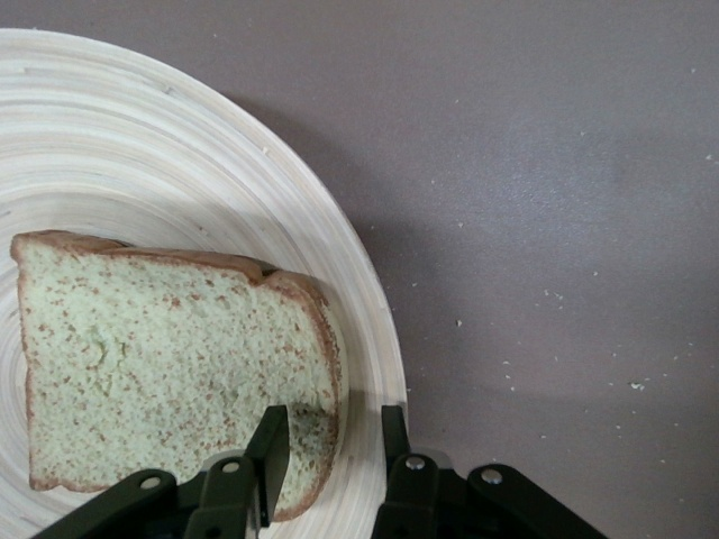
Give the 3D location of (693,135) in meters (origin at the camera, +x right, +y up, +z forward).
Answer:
(0.137, 0.056, 0.178)

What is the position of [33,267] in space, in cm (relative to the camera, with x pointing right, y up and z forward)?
(-13.2, 0.1, 17.3)

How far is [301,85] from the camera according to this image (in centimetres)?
19.1

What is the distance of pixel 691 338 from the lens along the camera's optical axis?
18.6 centimetres

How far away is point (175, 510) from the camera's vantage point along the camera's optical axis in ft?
0.347

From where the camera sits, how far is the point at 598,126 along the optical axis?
7.12 inches

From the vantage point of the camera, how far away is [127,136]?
0.169 meters

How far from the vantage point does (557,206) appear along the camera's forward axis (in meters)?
0.186

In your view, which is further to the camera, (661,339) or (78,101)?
(661,339)

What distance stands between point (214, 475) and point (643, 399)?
181 mm

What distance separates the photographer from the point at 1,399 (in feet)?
0.681

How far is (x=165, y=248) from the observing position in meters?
0.177

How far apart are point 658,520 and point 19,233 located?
317mm

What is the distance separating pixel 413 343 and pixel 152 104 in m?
0.143

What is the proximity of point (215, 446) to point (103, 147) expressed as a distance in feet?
0.419

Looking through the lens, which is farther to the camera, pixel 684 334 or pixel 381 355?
pixel 684 334

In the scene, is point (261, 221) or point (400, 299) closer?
point (261, 221)

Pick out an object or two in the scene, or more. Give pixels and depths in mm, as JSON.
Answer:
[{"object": "bread", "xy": [170, 359], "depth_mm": 169}]
